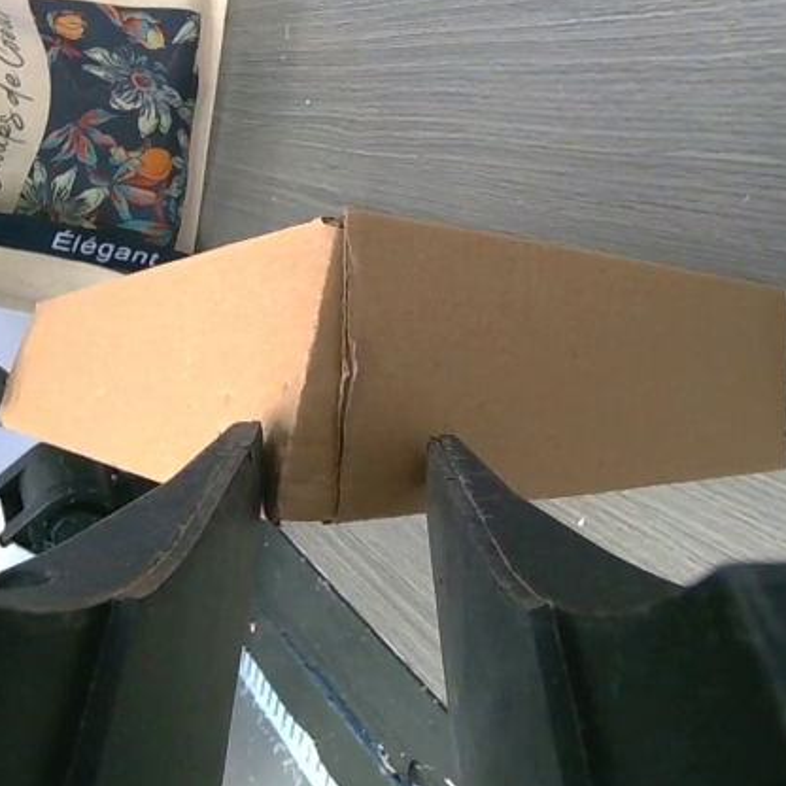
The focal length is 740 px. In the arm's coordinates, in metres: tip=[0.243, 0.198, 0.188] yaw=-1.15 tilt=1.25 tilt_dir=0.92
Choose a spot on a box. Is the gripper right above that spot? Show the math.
Box: at (367, 333)
Spot straight below the gripper: (342, 440)
Offset right in the picture ≈ 0.007 m
Offset up in the picture ≈ 0.021 m
Picture right, in the arm's axes = (cos(yaw), sin(yaw)) = (cos(-1.15), sin(-1.15)) = (0.408, -0.913)
Picture up, in the arm's axes = (-sin(yaw), cos(yaw)) = (0.913, 0.408)
Move = offset right * picture right + offset up * picture up = 0.007 * (0.408, -0.913) + 0.021 * (0.913, 0.408) = (0.022, 0.002) m
Goal = tip + move = (0.243, 0.198) + (0.022, 0.002) = (0.265, 0.200) m
Length of the move = sqrt(0.022^2 + 0.002^2) = 0.022 m
Lined up (within 0.02 m)? 0.022 >= 0.02, so no
